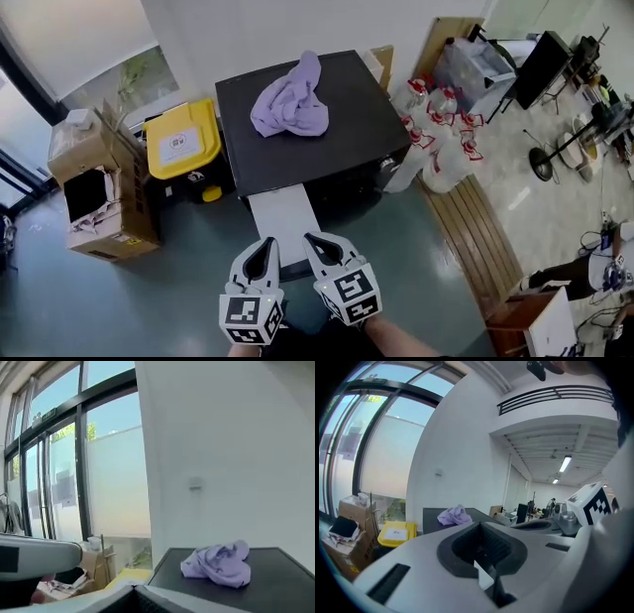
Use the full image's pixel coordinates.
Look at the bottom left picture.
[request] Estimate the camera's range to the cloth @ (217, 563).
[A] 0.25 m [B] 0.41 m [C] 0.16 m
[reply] [B] 0.41 m
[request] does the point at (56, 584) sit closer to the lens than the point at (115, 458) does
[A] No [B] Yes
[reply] [B] Yes
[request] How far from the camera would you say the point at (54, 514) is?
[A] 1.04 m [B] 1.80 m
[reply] [B] 1.80 m
